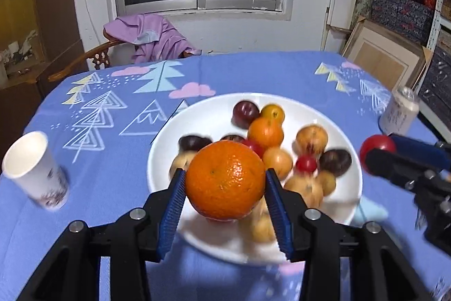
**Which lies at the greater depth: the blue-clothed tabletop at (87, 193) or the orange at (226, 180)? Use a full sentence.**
Looking at the blue-clothed tabletop at (87, 193) and the orange at (226, 180), the one further back is the blue-clothed tabletop.

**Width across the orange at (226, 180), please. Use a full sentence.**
The span of the orange at (226, 180) from edge to edge is 43 mm.

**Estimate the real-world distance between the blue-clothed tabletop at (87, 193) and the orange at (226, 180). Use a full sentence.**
The estimated distance from the orange at (226, 180) to the blue-clothed tabletop at (87, 193) is 223 mm.

